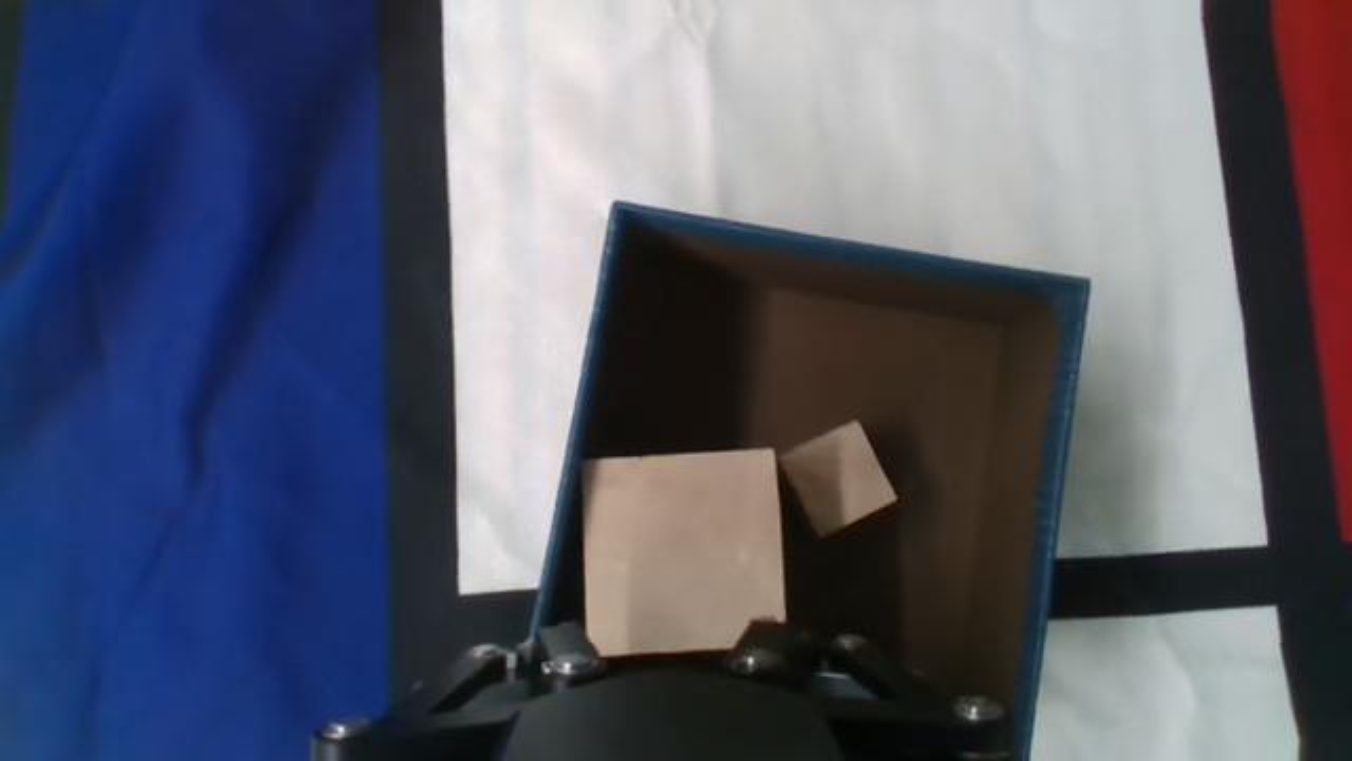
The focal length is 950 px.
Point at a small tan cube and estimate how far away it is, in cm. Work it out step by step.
Pixel: (833, 468)
Opposite edges: (818, 438), (858, 518)
Apparent size = sqrt((858 - 818)^2 + (518 - 438)^2) = 89 px
Physical size: about 2.9 cm
Distance = focal length * physical size / apparent size = 950 * 2.9 / 89 = 31.0 cm
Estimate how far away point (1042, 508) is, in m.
0.288
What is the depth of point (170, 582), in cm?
34.3
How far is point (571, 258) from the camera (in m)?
0.360
